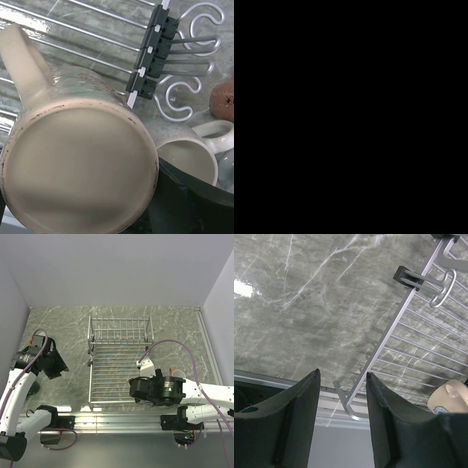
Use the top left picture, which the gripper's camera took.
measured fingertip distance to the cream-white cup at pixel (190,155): 0.14 m
